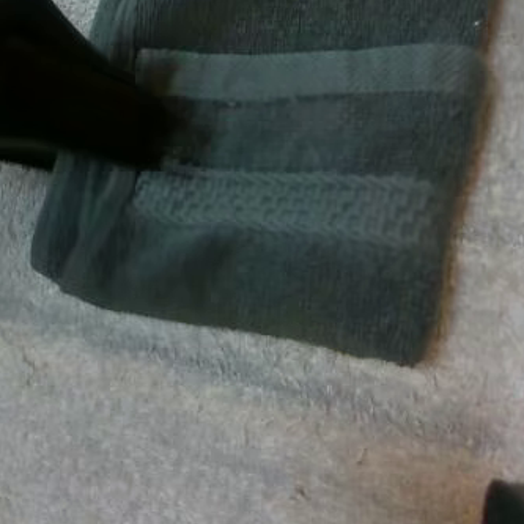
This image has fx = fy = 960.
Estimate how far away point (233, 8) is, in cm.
35.6
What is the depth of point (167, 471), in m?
0.35
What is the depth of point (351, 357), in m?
0.34
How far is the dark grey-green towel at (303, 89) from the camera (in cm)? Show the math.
Physical size ≈ 14.0 cm
Opposite edges: (107, 52), (476, 123)
Size in pixels = sqrt((476 - 107)^2 + (123 - 52)^2) = 376 px
Depth = focal length * physical size / size in pixels = 960 * 14.0 / 376 = 35.7 cm
